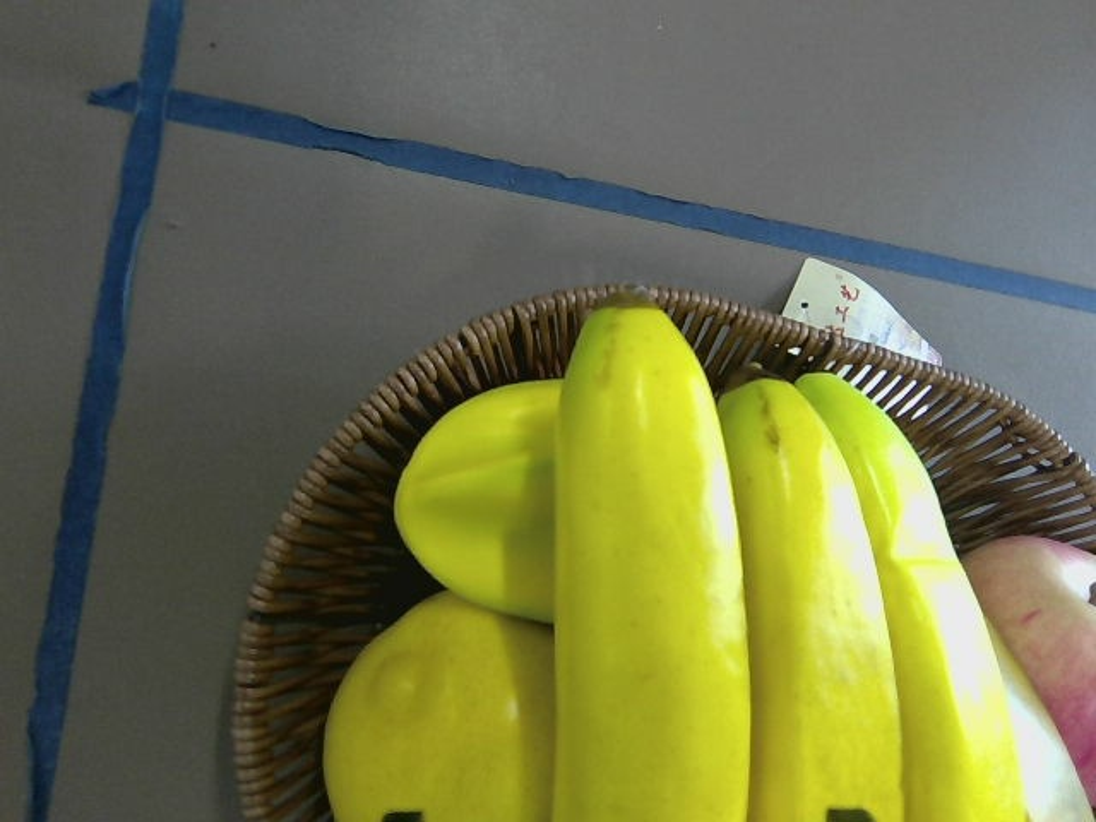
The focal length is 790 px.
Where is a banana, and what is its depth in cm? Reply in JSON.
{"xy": [653, 663], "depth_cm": 15.6}
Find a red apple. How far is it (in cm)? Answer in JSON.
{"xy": [1033, 583], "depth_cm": 24.2}
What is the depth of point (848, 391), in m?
0.21
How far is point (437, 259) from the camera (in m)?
0.27
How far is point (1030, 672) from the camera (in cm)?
23.0
